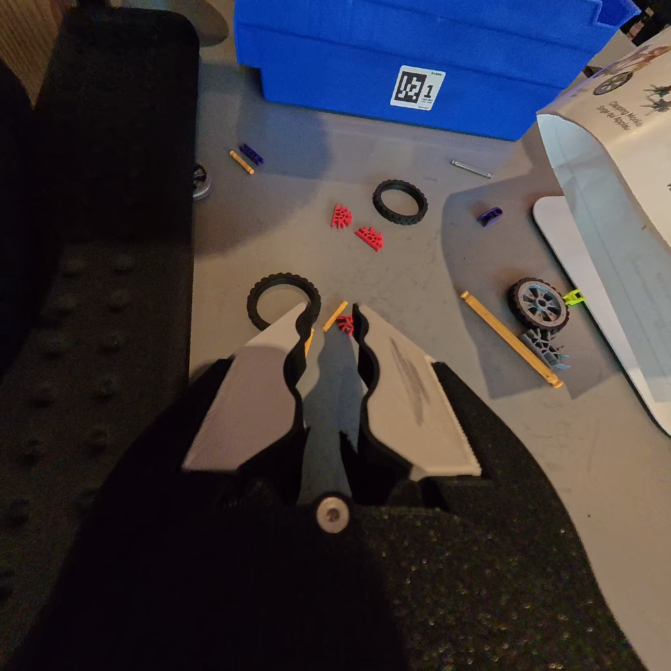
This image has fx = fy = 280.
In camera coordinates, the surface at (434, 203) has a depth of 10in.
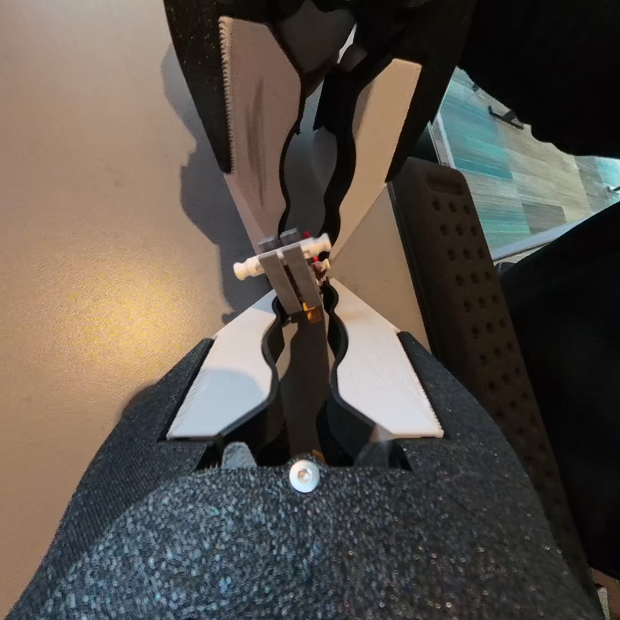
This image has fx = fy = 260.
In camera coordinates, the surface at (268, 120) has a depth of 4in.
